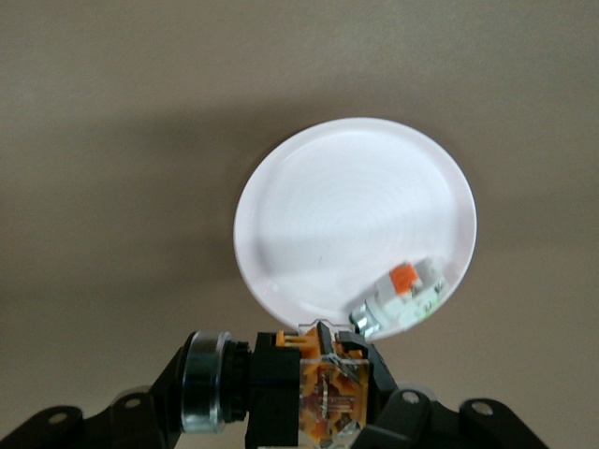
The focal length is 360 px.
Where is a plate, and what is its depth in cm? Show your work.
Pixel: (346, 215)
Endpoints: (237, 208), (474, 245)
Size in the image = √((474 - 237)² + (245 - 208)²) = 240 px
Physical size ≈ 18.6 cm
Distance from the camera = focal length × physical size / size in the image = 360 × 18.6 / 240 = 27.9 cm
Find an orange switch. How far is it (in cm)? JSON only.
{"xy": [313, 393], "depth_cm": 12.5}
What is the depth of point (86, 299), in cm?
32.9
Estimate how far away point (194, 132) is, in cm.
27.1
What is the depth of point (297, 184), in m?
0.28
